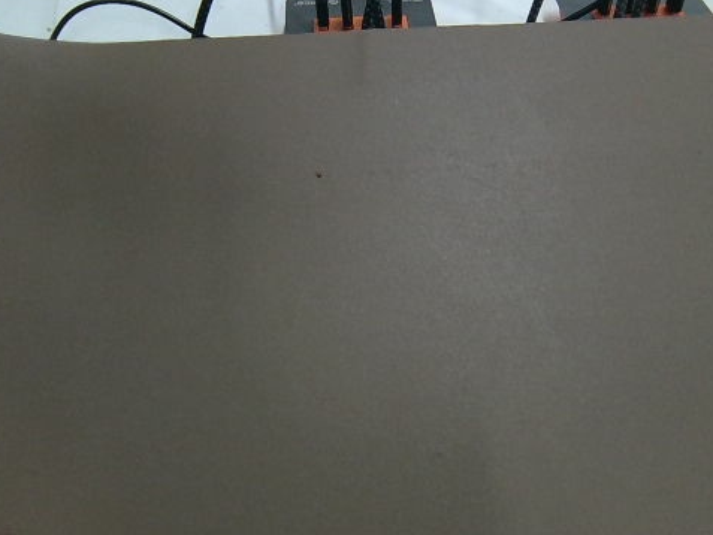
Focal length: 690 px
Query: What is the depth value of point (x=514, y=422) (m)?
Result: 0.25 m.
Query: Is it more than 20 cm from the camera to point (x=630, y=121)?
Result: Yes.
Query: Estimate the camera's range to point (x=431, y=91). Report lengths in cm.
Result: 32 cm.
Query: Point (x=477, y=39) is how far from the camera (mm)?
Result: 329 mm.
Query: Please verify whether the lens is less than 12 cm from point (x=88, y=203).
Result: No.
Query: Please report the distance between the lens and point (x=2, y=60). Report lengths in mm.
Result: 321 mm.
